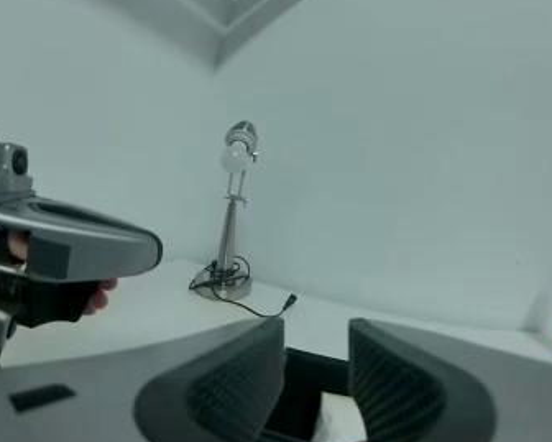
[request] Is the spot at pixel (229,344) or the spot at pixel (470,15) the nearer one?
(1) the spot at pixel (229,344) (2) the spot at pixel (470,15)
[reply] (1)
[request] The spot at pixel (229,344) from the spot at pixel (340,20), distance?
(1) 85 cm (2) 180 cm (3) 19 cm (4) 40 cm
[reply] (1)
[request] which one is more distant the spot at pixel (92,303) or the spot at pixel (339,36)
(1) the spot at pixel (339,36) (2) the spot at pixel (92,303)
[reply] (1)
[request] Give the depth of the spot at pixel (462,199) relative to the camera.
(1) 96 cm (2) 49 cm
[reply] (2)
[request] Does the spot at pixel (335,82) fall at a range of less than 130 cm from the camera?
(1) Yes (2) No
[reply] (1)
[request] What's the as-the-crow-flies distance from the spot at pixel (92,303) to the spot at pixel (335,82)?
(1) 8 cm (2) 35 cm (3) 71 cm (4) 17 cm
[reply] (3)
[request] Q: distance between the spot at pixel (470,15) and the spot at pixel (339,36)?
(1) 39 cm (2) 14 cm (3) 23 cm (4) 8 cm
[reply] (1)
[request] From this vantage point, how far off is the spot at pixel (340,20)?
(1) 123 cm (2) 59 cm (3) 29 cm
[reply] (2)
